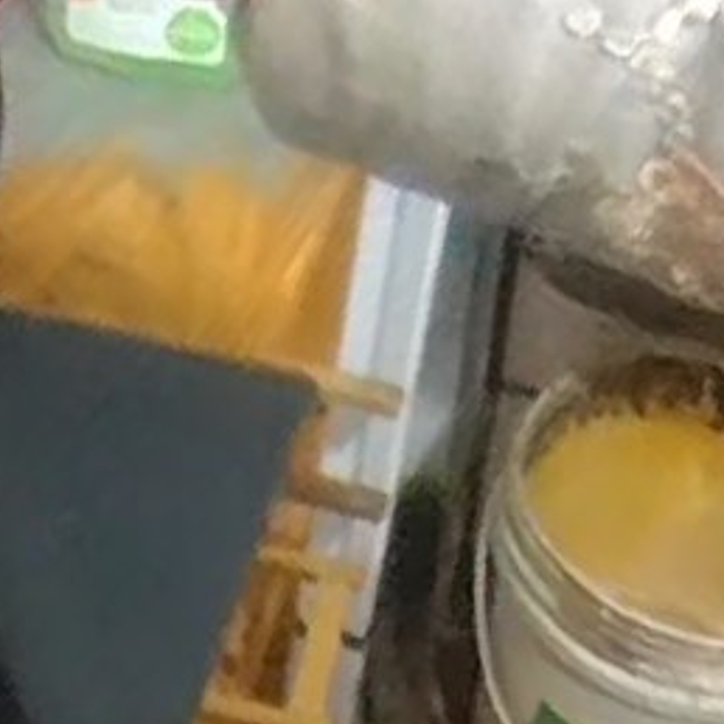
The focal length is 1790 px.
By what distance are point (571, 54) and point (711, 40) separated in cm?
2.5

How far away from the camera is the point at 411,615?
5.304 feet

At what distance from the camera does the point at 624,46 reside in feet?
1.051

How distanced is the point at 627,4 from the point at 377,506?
2.771 feet

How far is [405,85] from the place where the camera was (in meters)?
0.334

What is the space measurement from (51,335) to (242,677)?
475mm

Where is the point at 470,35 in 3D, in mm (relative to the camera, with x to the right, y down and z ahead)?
(20, -60, 325)

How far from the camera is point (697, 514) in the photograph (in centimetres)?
163.9

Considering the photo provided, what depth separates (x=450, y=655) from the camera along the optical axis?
5.077 ft

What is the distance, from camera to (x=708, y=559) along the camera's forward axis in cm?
168.2

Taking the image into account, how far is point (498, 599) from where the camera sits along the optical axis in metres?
1.372

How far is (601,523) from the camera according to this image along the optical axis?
1.724 meters

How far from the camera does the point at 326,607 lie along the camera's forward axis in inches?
41.10

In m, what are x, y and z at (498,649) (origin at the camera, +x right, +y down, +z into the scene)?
(0.105, 0.221, 1.404)

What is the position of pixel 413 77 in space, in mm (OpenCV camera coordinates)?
(10, -53, 332)
